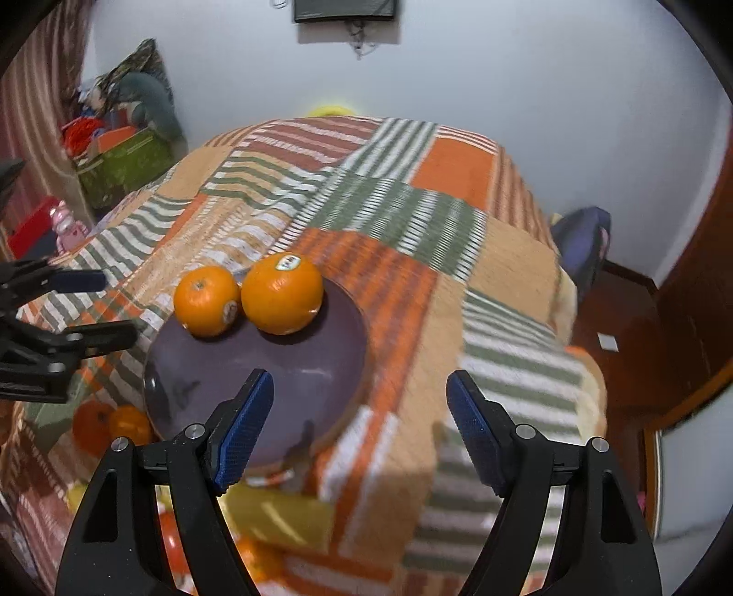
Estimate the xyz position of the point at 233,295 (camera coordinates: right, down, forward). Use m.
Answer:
(-0.103, -0.007, 0.217)

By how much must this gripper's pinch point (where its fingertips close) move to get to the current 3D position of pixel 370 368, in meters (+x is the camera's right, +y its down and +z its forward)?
(0.008, 0.012, 0.078)

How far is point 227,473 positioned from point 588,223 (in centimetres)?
135.3

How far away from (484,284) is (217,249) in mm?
301

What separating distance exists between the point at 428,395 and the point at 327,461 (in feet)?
0.277

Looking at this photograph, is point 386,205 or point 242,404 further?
point 386,205

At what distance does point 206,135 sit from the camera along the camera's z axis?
1.135m

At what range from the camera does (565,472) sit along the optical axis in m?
0.053

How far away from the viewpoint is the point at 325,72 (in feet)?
2.835

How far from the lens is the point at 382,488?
0.479 ft

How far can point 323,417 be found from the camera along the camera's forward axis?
0.557 ft

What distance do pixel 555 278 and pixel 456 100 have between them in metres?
0.956

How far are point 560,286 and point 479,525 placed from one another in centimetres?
30.5

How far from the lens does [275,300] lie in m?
0.199

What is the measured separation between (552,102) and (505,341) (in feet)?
3.863

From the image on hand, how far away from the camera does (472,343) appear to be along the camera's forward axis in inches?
8.50

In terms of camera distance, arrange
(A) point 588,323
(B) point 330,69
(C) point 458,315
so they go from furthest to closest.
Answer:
(A) point 588,323 > (B) point 330,69 > (C) point 458,315

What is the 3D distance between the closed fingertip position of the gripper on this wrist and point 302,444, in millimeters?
66

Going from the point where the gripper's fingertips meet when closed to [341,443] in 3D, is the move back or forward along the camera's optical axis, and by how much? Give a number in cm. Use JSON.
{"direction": "forward", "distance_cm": 3.9}

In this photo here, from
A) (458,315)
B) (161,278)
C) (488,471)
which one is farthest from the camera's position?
(161,278)

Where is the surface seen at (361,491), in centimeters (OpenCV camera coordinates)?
(0.2, 11.4, 14.5)

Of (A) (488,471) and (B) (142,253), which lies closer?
(A) (488,471)

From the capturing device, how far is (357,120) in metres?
0.457

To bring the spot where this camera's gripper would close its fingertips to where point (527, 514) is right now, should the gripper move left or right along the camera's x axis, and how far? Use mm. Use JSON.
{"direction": "right", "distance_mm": 36}

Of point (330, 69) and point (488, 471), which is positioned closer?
point (488, 471)

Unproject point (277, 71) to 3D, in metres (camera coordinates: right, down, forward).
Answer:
(-0.345, -0.992, 0.871)

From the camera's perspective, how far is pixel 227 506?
10.8 cm
